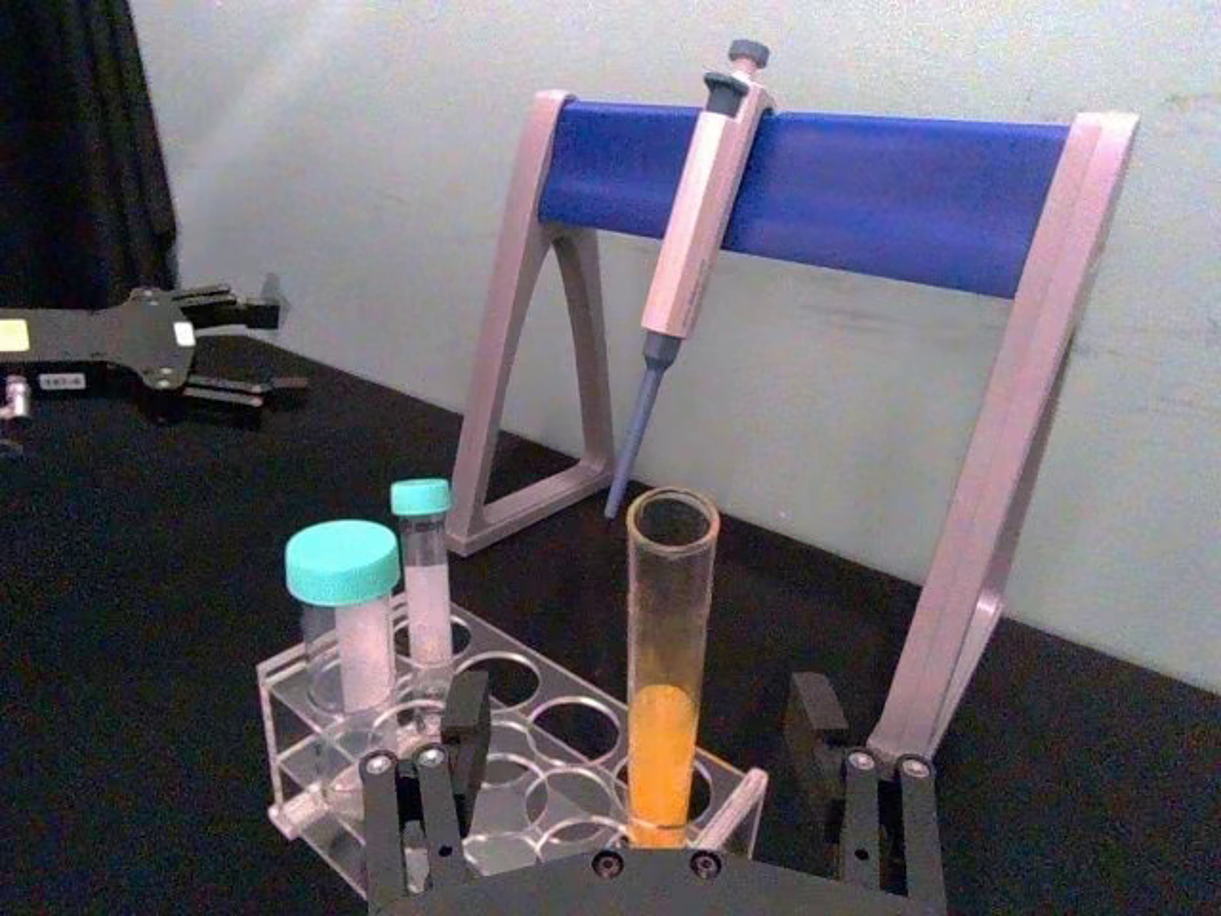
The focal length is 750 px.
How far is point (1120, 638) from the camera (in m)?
0.422
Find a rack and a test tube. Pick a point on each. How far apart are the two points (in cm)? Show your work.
Rack: pixel (306, 764), depth ≈ 26.5 cm
Test tube: pixel (670, 649), depth ≈ 16.3 cm
Gap in the image plane ≈ 13.8 cm
Depth gap = 26.5 - 16.3 = 10.2 cm
Straight-line distance = sqrt(gap in the image plane^2 + depth gap^2) = sqrt(13.8^2 + 10.2^2) = 17.2 cm
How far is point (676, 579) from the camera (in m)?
0.146
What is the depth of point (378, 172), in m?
0.677
